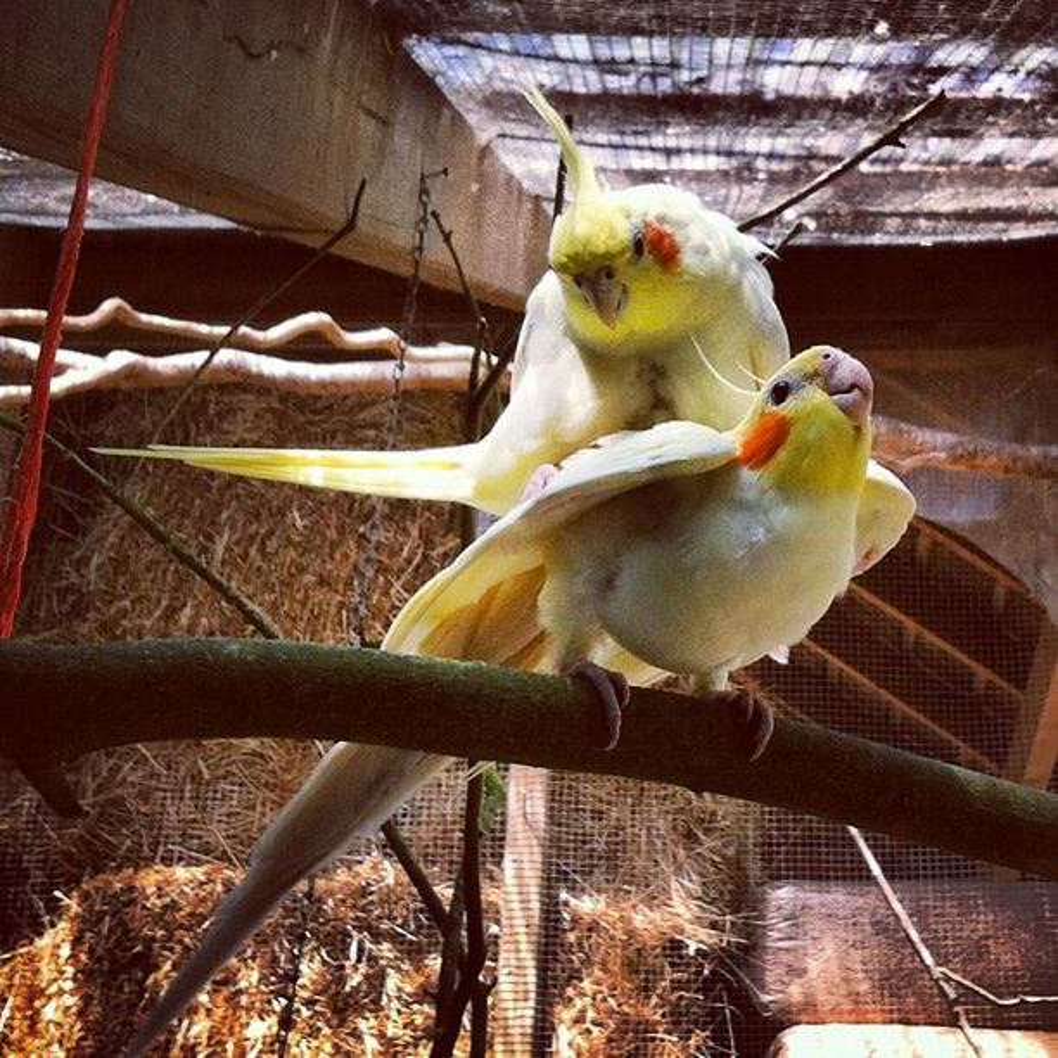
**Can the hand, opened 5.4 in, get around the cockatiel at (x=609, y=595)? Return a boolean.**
True

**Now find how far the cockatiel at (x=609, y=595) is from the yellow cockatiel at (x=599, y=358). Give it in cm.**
Approximately 10.5 cm.

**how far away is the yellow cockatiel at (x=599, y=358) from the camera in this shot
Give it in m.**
Approximately 0.693 m.

